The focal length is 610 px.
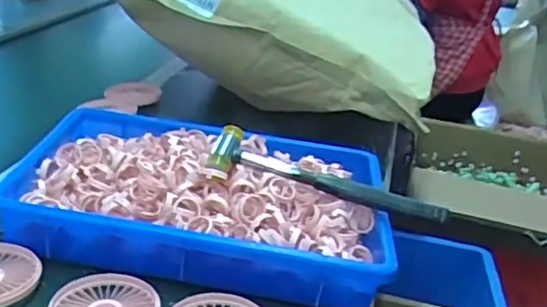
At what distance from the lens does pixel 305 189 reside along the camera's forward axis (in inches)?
23.81

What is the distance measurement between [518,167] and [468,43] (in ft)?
1.790

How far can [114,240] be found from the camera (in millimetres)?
523

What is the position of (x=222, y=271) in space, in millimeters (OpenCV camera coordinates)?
(-45, 103, 536)

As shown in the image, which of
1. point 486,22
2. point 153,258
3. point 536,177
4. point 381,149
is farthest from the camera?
point 486,22

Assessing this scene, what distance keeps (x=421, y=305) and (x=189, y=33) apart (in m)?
0.535

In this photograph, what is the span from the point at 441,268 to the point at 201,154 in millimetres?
488

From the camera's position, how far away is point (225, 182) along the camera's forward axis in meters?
0.599

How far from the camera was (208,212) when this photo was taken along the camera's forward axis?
0.572 meters

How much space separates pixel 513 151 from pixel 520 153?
0.156 feet

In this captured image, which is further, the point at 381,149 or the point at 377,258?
the point at 381,149

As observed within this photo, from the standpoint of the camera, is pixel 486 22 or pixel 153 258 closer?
pixel 153 258

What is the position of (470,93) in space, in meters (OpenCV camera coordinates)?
(0.559, -0.170, 1.773)

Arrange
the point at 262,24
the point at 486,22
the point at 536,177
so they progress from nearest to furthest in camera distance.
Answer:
the point at 262,24 < the point at 536,177 < the point at 486,22

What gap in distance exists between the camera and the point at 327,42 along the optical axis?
2.516 feet

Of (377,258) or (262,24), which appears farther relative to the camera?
(262,24)

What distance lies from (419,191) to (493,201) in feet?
0.426

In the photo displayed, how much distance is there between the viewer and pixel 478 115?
1.876 m

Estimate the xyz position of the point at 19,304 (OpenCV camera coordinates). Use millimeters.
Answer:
(-210, 125, 493)

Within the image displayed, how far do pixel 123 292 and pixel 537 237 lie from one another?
73.0 cm

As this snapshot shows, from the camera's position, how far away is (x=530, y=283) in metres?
1.128

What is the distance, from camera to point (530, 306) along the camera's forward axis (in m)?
1.150

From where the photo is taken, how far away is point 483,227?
3.257 feet
